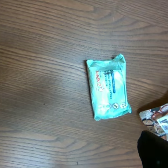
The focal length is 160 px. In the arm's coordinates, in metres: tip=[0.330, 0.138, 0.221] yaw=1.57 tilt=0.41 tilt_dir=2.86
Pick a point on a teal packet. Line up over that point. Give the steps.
Teal packet: at (108, 87)
Spot straight below the gripper: (50, 91)
Error right in the picture ≈ 0.115 m
Error up in the picture ≈ 0.012 m
Picture right, in the arm's axes = (cos(yaw), sin(yaw)) = (cos(1.57), sin(1.57)) = (0.001, 1.000)
Picture up, in the arm's axes = (-sin(yaw), cos(yaw)) = (-1.000, 0.001)
Move = error right * picture right + error up * picture up = 0.115 * (0.001, 1.000) + 0.012 * (-1.000, 0.001) = (-0.012, 0.115) m
Target = tip + move = (0.330, 0.138) + (-0.012, 0.115) = (0.318, 0.253) m
Length of the move = sqrt((-0.012)^2 + 0.115^2) = 0.116 m
Lined up before the move (within 0.02 m)? 0.116 >= 0.02, so no
